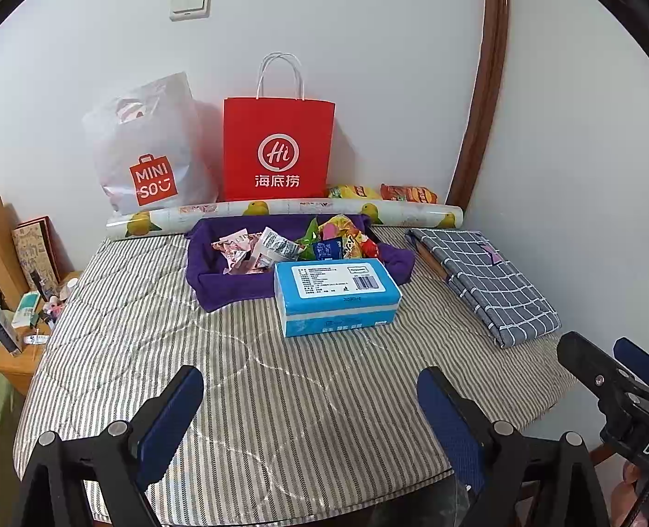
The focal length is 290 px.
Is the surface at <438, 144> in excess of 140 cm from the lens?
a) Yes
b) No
b)
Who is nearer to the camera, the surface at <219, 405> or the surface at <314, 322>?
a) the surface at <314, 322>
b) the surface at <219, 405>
b)
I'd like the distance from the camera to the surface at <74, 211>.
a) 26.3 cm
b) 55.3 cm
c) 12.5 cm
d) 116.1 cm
b)
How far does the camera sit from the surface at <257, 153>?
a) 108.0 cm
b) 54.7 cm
b)
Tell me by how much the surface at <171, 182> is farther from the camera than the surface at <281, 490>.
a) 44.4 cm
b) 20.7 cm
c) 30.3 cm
c)
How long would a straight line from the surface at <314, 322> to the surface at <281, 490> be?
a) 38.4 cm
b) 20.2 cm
b)
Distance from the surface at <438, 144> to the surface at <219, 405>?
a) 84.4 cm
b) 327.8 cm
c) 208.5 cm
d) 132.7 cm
a)
